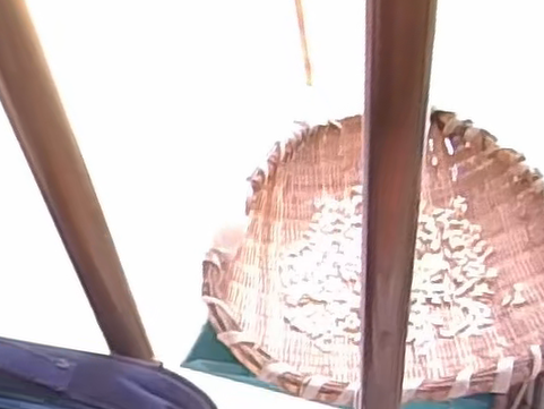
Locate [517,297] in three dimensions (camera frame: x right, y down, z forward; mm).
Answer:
(263, 100, 821)

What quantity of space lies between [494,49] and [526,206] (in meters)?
0.187

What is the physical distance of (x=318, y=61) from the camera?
39.70 inches

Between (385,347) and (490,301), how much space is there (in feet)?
1.906

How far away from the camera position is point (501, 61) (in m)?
0.892

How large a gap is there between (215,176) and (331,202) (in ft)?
0.630

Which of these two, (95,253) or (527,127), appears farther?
(527,127)

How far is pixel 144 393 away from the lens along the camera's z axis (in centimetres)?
32.1

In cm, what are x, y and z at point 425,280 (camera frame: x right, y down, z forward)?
(18.0, 8.9, 89.8)

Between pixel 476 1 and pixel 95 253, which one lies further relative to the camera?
pixel 476 1

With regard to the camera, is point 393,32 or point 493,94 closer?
point 393,32

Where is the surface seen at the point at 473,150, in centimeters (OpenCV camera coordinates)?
(24.7, -6.7, 94.2)

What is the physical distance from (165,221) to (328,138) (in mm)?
273

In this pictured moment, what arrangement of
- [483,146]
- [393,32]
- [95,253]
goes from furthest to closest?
[483,146], [95,253], [393,32]

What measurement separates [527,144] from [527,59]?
0.313 ft

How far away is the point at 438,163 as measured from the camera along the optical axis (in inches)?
38.55

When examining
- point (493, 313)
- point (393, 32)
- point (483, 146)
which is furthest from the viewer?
point (483, 146)

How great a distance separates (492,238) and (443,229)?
6.2 centimetres

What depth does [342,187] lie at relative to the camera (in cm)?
98.7

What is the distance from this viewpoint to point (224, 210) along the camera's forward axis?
2.783 feet

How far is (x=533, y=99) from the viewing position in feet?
2.843

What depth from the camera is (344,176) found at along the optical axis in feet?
3.265

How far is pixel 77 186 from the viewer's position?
0.886ft
